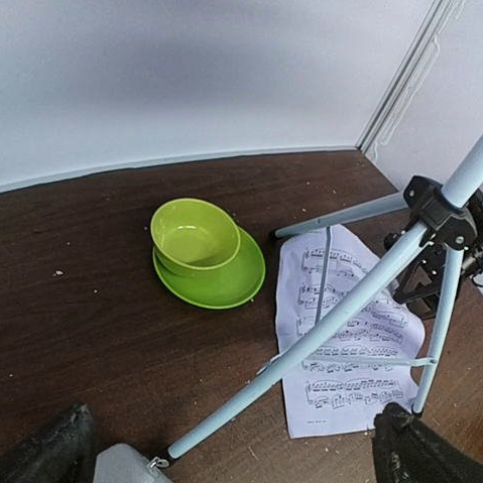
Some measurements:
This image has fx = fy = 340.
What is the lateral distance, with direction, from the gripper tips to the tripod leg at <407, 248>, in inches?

4.4 in right.

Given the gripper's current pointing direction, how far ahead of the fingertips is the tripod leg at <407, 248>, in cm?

About 11.9 cm.

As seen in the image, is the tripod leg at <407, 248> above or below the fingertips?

Above.

